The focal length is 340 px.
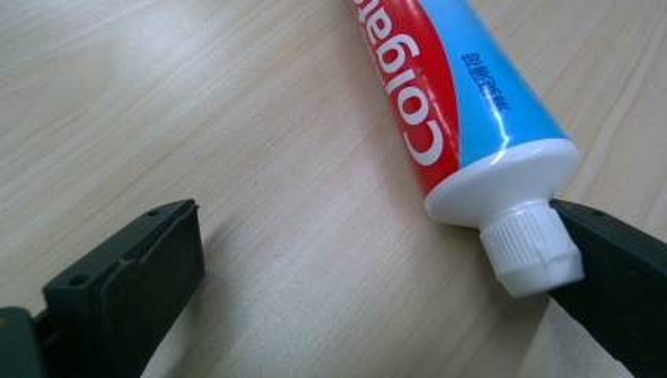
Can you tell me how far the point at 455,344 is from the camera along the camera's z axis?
96mm

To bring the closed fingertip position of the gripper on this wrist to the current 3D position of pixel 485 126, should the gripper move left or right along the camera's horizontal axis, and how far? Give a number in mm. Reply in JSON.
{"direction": "right", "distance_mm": 25}

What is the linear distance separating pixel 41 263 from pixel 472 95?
0.134 meters

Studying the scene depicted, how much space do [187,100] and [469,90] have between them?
0.105 metres

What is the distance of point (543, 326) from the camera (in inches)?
3.91

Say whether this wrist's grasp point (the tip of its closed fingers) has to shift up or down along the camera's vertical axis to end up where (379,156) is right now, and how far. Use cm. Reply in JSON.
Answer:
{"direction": "up", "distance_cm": 1.9}

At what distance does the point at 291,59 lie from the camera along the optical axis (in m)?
0.144

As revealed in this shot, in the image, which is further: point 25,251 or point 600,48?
point 600,48

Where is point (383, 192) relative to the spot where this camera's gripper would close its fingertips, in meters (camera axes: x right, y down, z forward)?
(0.007, -0.006, 0.003)

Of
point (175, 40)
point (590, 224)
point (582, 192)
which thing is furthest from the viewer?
point (175, 40)

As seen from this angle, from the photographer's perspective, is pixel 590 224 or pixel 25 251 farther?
pixel 25 251

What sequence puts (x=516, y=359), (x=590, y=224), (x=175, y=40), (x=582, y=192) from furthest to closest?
1. (x=175, y=40)
2. (x=582, y=192)
3. (x=516, y=359)
4. (x=590, y=224)

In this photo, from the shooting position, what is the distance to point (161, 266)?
7.0cm

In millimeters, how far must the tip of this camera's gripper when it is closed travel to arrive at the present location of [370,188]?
9

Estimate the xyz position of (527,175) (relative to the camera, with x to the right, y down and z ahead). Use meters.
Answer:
(0.044, -0.003, 0.076)

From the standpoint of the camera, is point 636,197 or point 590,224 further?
point 636,197

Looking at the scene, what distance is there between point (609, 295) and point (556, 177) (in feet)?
0.089

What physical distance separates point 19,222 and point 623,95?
0.228 meters

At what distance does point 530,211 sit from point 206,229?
0.092m

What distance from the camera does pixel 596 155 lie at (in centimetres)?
12.4

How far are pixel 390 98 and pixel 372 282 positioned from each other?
0.181 ft

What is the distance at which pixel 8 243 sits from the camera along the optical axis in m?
0.108

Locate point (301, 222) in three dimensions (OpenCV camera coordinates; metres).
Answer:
(-0.011, 0.011, 0.112)

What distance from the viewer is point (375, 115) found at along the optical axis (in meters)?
0.132

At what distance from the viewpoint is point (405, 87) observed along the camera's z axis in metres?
0.093

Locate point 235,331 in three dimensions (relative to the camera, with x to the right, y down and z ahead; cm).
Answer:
(-2.8, 4.0, 9.7)

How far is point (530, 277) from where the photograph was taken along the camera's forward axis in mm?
76
